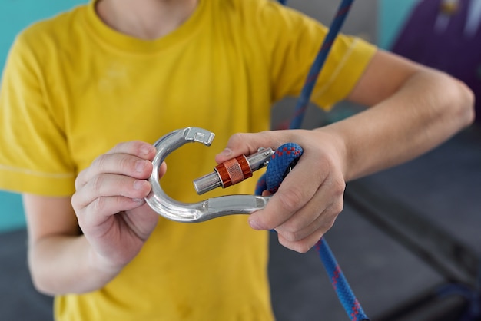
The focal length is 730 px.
So how far is the screw-lock barrel at x=233, y=171 from the metal carabiner at x=205, y=205 (centimeters)? No need to be exact.
Answer: ~3 cm.
Tell me the distance from the viewpoint to the metal carabiner. Give it in centimeters. No need to be exact.
Answer: ~56 cm.
Work out whether the screw-lock barrel or the spot at pixel x=62, y=95 is the more distant one.
Answer: The spot at pixel x=62, y=95.
How far is it from the spot at pixel x=363, y=137 over to the spot at pixel x=91, y=107 (centimeters)? No need to be exact.
Answer: ~30 cm.
how about the spot at pixel x=363, y=137, is it farther than 38 cm from the camera
Answer: Yes.
Does the spot at pixel x=91, y=107 fall at a range of less than 160 cm from the camera?
Answer: Yes.
